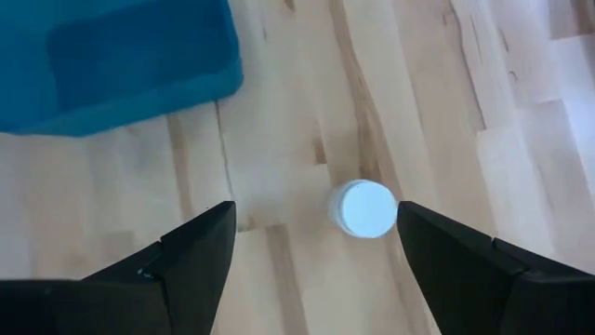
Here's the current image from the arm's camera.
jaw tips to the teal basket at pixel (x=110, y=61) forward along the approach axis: 19 cm
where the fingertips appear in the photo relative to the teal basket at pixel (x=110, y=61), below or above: below
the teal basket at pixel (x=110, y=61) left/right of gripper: left
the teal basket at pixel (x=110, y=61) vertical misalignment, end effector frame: up 5 cm
